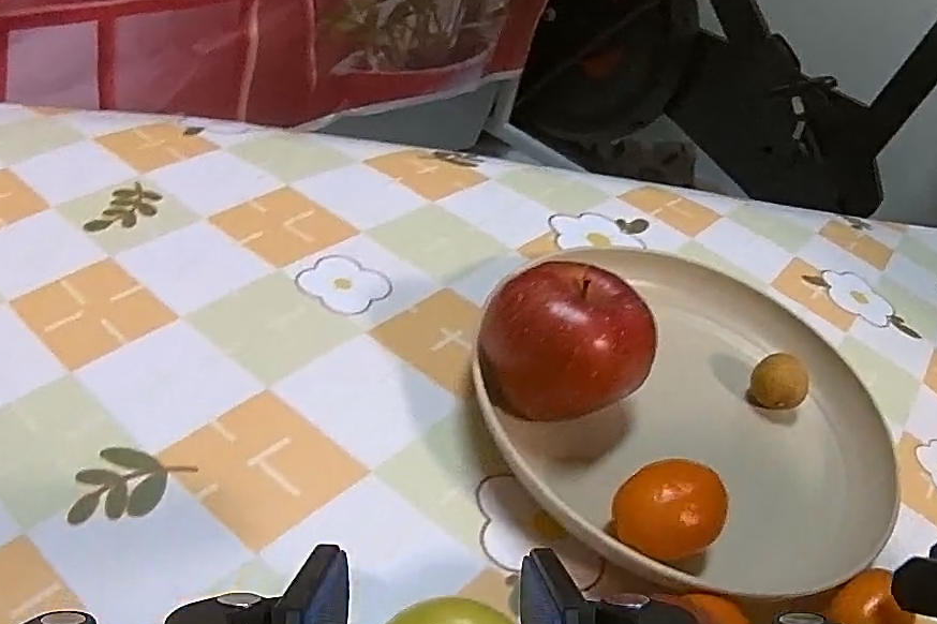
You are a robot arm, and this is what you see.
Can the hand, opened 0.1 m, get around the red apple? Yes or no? yes
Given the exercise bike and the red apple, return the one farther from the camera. exercise bike
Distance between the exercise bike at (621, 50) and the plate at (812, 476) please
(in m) 1.174
